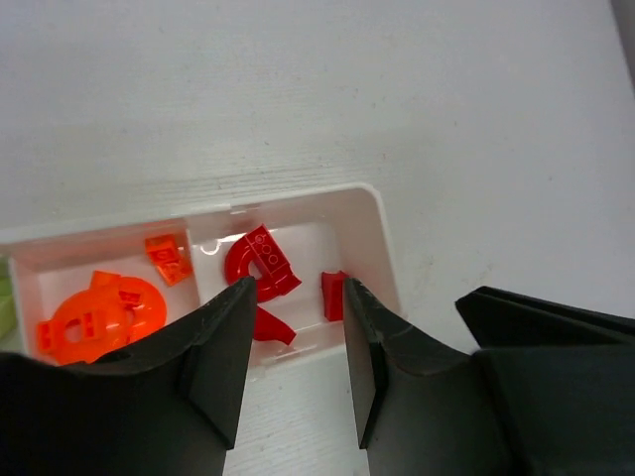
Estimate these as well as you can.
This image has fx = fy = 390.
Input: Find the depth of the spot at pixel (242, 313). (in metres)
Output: 0.123 metres
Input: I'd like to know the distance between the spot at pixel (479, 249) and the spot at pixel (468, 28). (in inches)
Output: 8.7 inches
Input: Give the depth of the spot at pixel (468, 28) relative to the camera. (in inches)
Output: 15.0 inches
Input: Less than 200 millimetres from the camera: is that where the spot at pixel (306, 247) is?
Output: Nope
